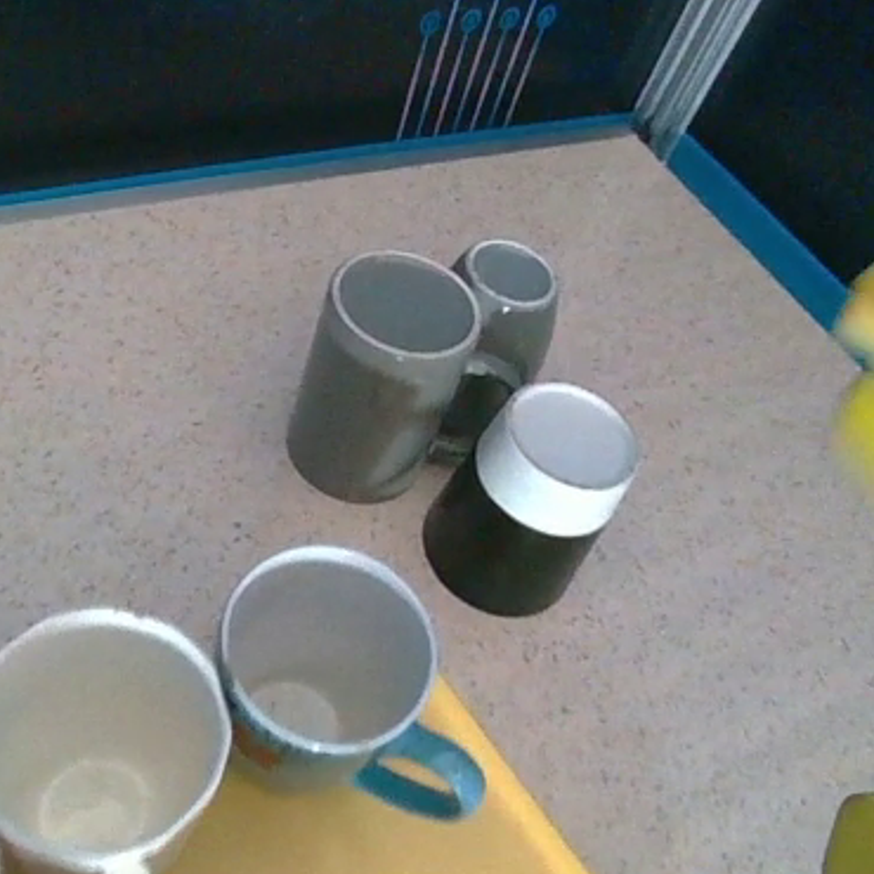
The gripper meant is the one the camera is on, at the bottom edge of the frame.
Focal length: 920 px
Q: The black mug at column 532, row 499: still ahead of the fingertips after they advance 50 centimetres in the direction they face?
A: No
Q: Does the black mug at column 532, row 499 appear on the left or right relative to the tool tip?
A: Right
